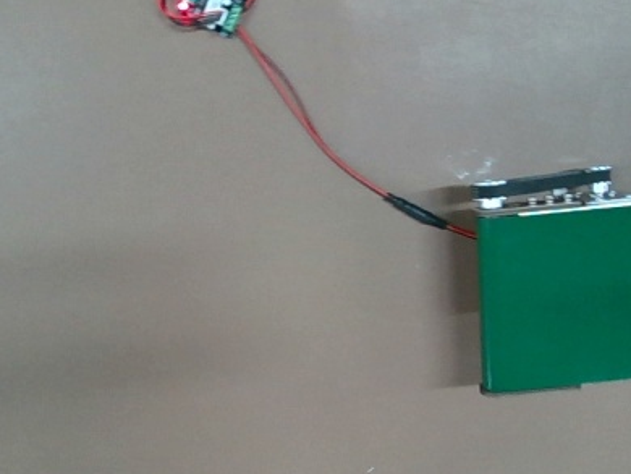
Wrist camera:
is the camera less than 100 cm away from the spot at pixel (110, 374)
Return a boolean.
true
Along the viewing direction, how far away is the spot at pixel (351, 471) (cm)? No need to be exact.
60 cm
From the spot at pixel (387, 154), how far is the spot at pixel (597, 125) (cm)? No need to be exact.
18 cm
